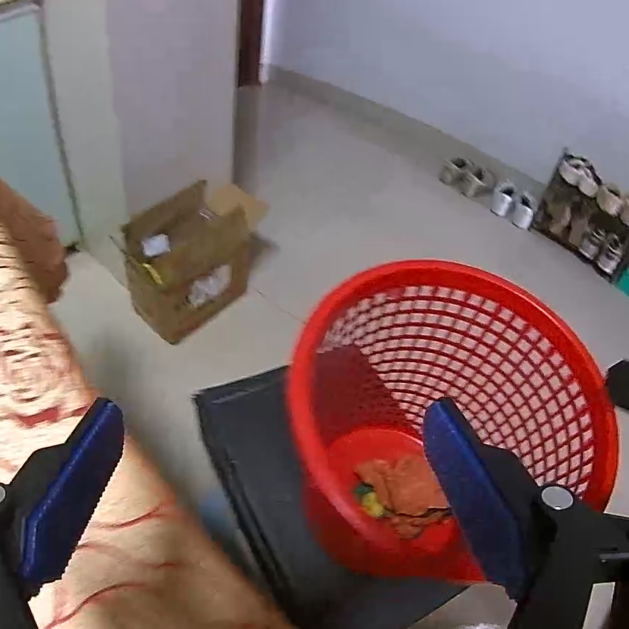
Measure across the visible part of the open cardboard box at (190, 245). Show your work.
Physical span ≈ 29.8 cm
Edge pixels: (160, 202), (231, 302)
Apparent span = √((231 - 160)² + (302 - 202)²) = 123 px
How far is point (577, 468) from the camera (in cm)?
21.8
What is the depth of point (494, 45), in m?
1.40
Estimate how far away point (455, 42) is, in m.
1.50
